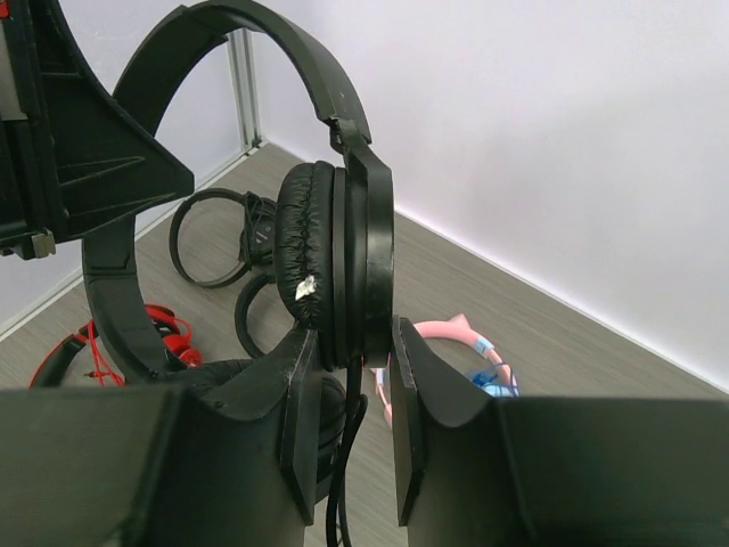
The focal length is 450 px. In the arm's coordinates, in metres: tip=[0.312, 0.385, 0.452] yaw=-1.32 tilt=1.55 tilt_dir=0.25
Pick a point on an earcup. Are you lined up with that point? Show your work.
Earcup: at (302, 234)
Spot straight below the gripper: (357, 326)
Error right in the image ≈ -0.019 m
Error up in the image ≈ 0.010 m
Image right, in the arm's axes = (cos(yaw), sin(yaw)) = (cos(-1.32), sin(-1.32)) = (0.248, -0.969)
Image up, in the arm's axes = (-sin(yaw), cos(yaw)) = (0.969, 0.248)
Move = error right · image right + error up · image up = -0.019 · (0.248, -0.969) + 0.010 · (0.969, 0.248) = (0.005, 0.021) m
Goal = tip + move = (0.312, 0.385) + (0.005, 0.021) = (0.317, 0.406) m
Distance to move = √(0.005² + 0.021²) = 0.022 m
Lined up (within 0.02 m)? 0.022 ≥ 0.02, so no
